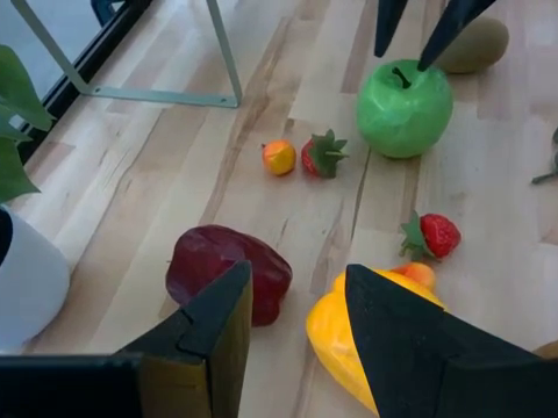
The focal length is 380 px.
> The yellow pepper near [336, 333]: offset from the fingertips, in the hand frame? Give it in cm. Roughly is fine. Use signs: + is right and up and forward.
+3, -7, +7
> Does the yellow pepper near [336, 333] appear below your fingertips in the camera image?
yes
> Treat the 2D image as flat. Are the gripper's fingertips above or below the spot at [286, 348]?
above
